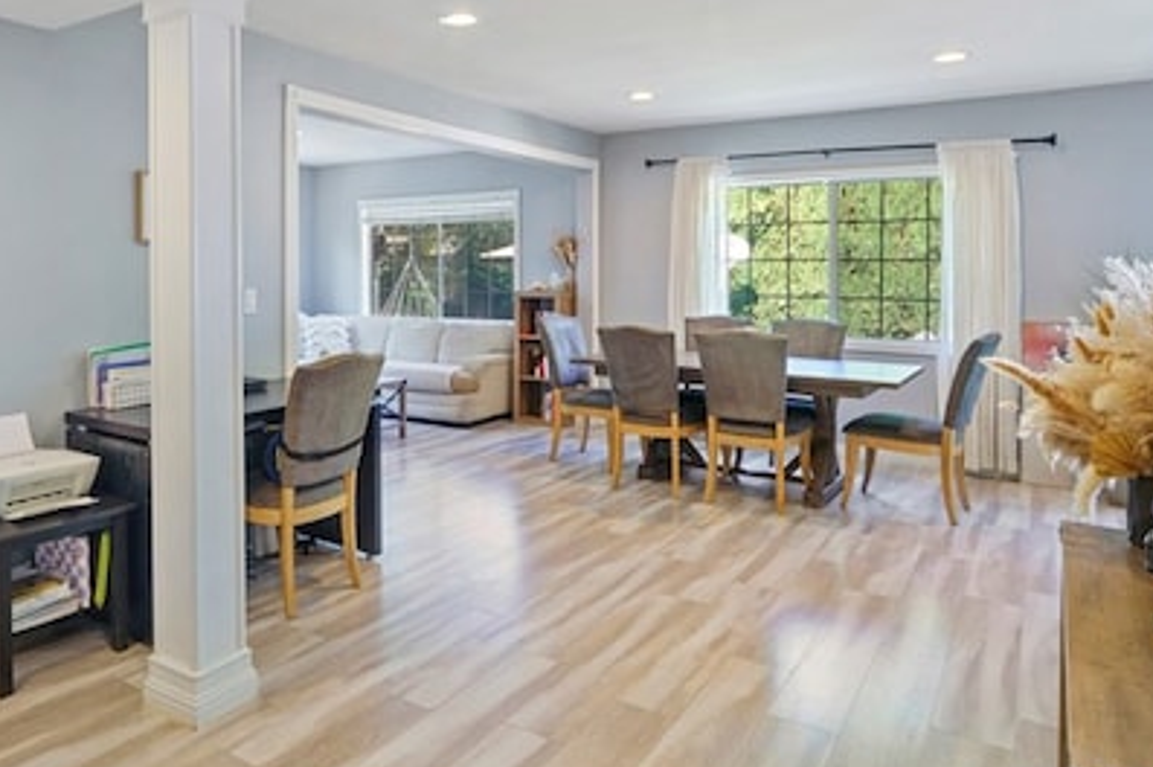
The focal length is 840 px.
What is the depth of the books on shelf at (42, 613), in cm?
284.6
